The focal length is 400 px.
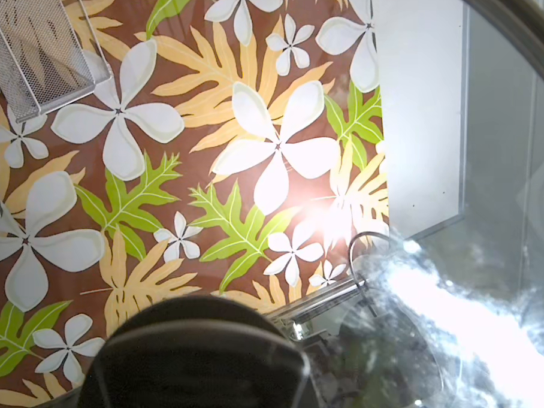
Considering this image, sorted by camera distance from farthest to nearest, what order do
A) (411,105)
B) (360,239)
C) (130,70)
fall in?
(360,239) > (411,105) > (130,70)

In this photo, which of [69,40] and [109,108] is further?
[109,108]

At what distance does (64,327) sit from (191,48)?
1.806 ft

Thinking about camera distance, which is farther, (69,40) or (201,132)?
(201,132)

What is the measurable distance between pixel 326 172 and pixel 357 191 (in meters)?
0.096

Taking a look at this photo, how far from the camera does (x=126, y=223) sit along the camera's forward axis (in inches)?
28.51

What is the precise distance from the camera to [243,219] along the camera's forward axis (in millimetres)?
829

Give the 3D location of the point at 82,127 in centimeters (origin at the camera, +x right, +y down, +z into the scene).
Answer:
(-32.5, -12.3, 64.2)

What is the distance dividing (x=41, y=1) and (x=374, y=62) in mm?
624

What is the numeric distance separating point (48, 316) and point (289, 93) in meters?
0.613

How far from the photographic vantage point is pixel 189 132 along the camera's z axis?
28.47 inches

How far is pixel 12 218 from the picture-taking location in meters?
0.638

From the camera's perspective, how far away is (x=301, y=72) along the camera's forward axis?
0.785 meters

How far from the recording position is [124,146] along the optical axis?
680 mm

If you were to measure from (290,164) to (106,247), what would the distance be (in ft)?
1.298

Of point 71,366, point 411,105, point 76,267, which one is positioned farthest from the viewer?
point 411,105

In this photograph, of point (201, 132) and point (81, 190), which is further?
point (201, 132)

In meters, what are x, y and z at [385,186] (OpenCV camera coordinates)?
(0.244, -0.040, 0.965)

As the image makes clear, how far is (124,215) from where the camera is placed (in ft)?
2.358

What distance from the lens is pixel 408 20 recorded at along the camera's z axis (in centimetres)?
85.4

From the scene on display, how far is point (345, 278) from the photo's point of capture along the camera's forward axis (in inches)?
38.21

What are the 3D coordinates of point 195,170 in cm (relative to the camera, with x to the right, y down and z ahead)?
(-14.9, -6.1, 75.1)

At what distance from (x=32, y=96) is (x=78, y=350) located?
1.595ft
